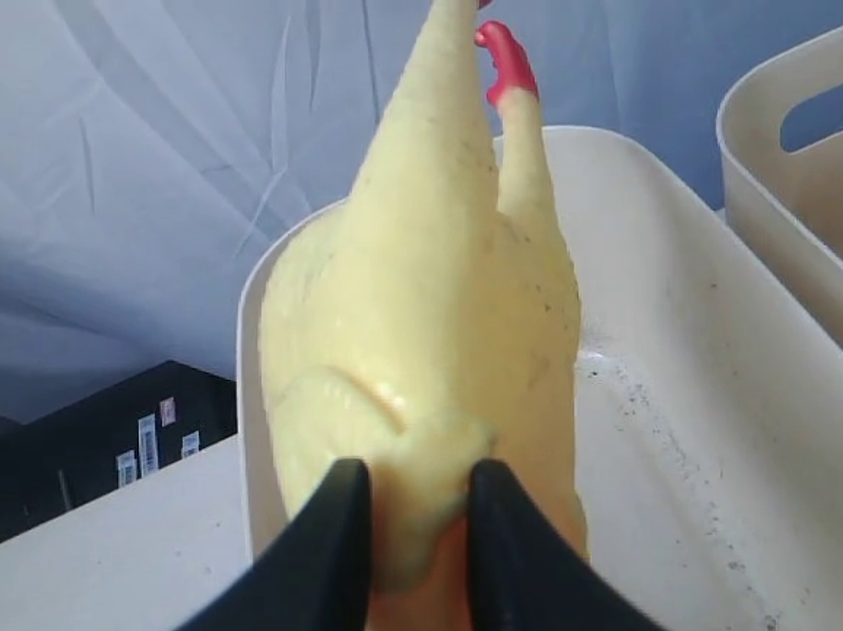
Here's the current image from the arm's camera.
**Question:** What move in the plane normal to the approach direction makes the tool tip face the yellow rubber chicken located at (x=431, y=336) head-on? No need to be exact.
**Answer:** 0 centimetres right / 3 centimetres up.

**Question:** Camera distance of the yellow rubber chicken located at (x=431, y=336)? No need to be exact.
**Answer:** Approximately 11 centimetres.

